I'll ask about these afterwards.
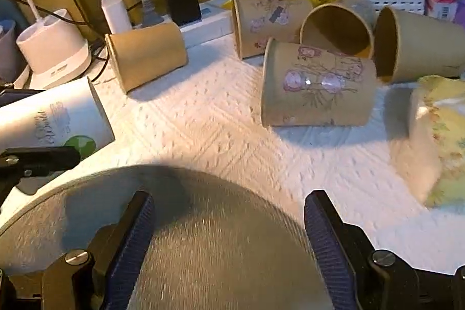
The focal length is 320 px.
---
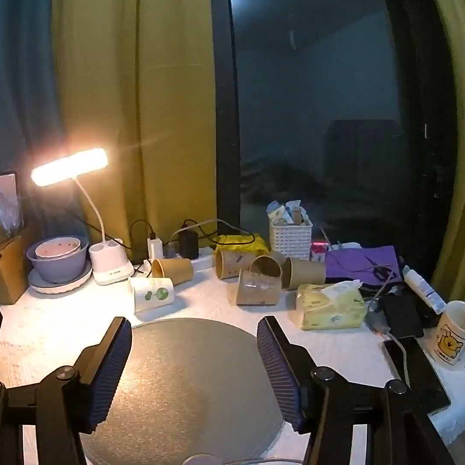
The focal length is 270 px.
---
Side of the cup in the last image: left.
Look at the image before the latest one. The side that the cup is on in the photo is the right.
